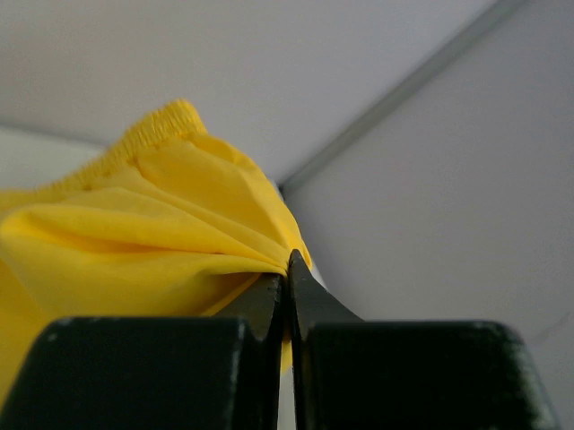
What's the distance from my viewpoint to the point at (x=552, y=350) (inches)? 24
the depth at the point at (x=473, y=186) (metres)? 0.70
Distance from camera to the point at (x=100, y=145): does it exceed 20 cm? Yes.
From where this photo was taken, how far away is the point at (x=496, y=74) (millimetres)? 697
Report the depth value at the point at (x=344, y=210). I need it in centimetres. 88
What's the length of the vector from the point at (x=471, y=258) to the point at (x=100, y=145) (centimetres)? 69
